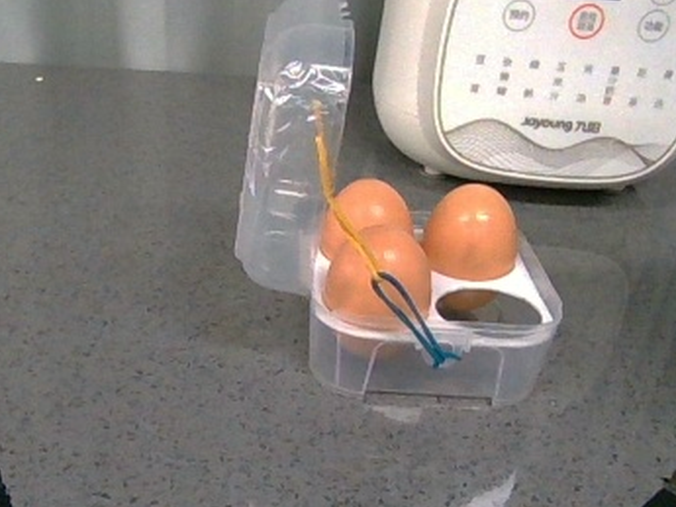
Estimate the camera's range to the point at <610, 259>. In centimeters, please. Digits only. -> 45.8
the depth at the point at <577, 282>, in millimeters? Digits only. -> 430
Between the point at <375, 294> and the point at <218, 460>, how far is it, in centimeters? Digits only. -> 8.6
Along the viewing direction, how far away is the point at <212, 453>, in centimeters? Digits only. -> 27.5
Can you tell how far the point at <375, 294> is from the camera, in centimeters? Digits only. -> 30.1
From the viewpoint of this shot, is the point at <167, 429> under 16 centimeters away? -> No.
